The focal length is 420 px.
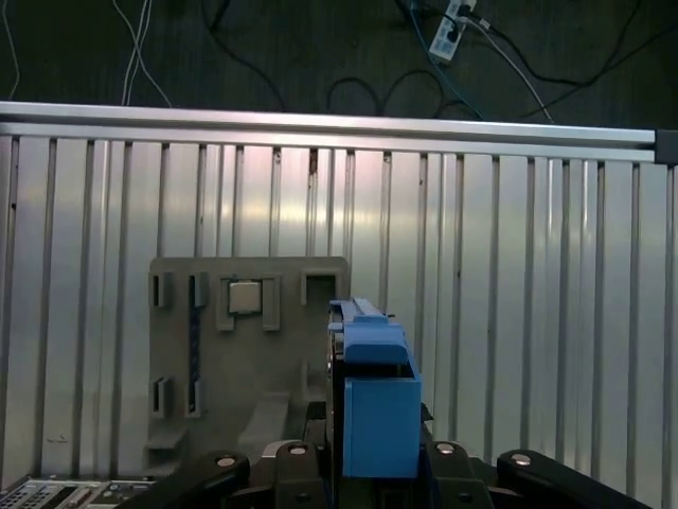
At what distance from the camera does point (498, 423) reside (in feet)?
1.487

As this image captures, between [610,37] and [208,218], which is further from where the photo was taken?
[610,37]

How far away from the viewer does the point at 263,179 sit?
0.454 m

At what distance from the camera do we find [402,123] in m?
0.457

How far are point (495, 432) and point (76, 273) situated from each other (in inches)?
18.96

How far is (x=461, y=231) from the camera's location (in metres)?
0.460

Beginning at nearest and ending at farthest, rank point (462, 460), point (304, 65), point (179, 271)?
point (462, 460) → point (179, 271) → point (304, 65)

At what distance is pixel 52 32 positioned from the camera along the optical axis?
4.257 ft

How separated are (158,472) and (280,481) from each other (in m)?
0.379

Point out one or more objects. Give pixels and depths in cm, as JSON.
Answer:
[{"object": "grey parts fixture", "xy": [264, 360], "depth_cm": 44.0}, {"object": "memory module", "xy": [195, 340], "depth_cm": 43.0}, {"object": "disk", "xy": [375, 409], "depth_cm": 11.2}, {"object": "processor chip", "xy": [244, 298], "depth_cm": 43.2}]

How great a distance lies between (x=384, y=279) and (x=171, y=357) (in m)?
0.239

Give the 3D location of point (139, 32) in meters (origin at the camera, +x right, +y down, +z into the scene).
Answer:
(-0.616, -0.709, 1.299)

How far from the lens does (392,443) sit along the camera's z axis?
11.1 centimetres

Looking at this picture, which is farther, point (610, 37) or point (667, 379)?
point (610, 37)

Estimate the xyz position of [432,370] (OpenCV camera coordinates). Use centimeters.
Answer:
(10.4, 12.0, 45.3)

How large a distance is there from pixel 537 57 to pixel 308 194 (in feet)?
4.119

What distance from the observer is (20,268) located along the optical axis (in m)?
0.443

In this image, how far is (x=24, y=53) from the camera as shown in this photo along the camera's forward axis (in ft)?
4.254
